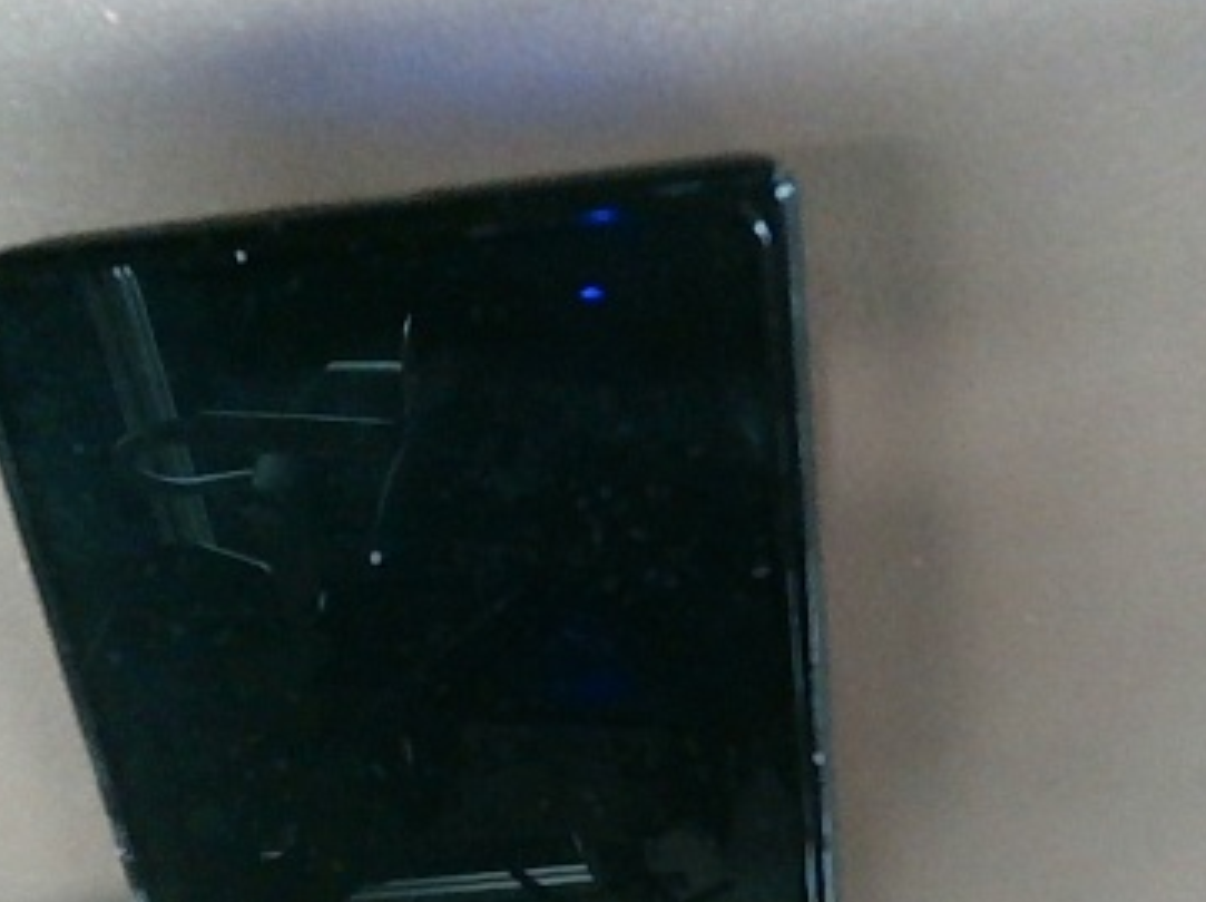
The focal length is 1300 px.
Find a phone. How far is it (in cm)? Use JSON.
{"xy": [412, 502], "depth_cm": 10.7}
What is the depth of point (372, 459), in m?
0.11
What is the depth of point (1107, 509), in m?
0.13
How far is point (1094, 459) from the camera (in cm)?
12.5
